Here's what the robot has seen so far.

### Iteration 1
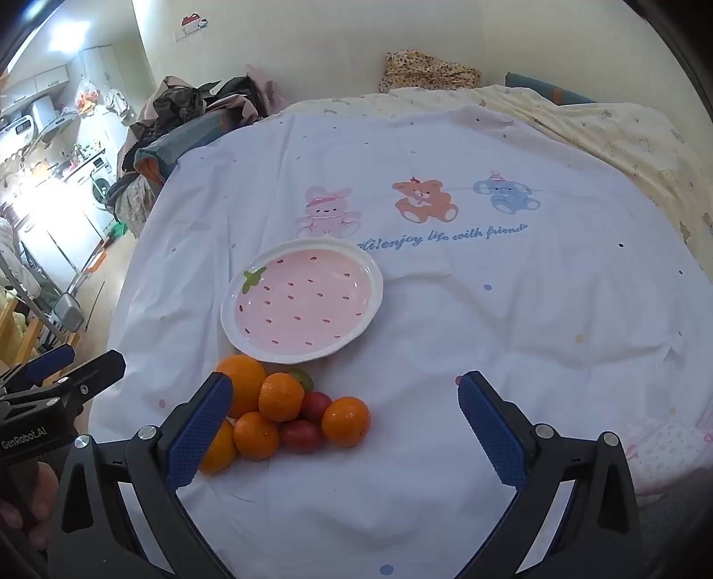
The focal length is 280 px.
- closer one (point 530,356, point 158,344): point 530,356
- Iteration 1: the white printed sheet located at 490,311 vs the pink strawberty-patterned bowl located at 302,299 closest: the white printed sheet

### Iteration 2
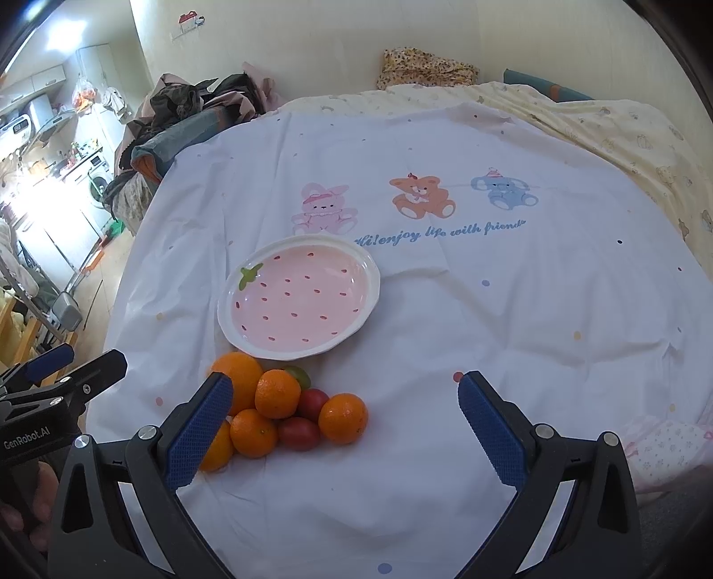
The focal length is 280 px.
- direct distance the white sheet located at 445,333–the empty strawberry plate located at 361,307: 97 millimetres

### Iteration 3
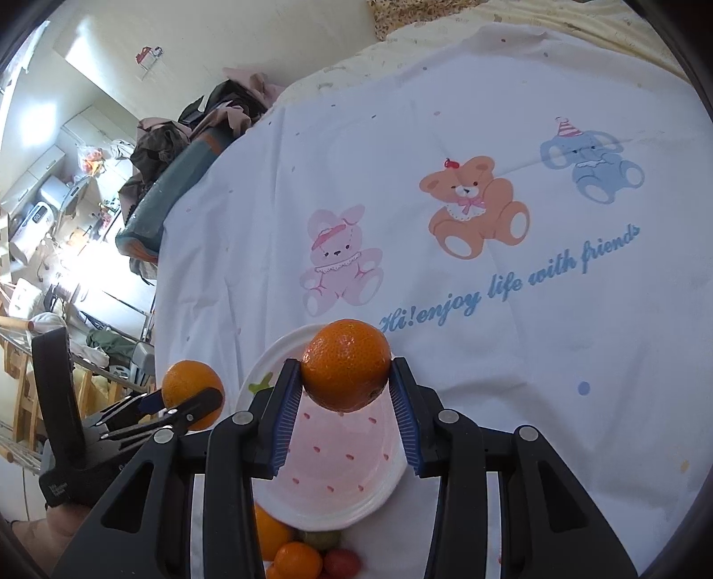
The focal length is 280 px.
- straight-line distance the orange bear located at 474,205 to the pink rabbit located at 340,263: 165 millimetres
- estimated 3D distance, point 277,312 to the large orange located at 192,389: 162 millimetres
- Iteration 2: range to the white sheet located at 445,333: 270 millimetres
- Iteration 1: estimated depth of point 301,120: 743 millimetres
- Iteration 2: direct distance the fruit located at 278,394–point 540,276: 331 millimetres
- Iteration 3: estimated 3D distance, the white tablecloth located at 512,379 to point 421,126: 360 millimetres
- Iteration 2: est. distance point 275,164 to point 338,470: 598 millimetres
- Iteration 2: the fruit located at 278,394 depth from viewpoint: 212 millimetres
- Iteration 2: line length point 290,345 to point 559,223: 445 millimetres
